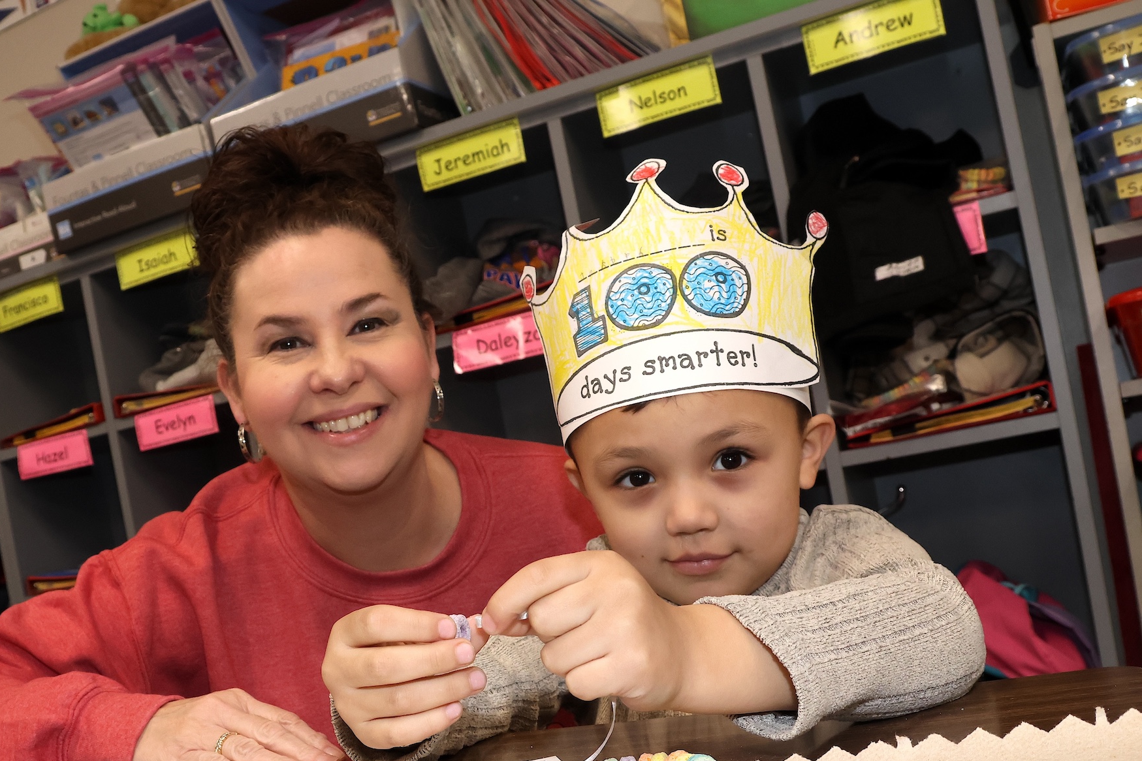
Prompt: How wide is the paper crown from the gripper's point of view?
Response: about 0.18 metres

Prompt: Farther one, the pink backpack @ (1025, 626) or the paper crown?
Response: the pink backpack

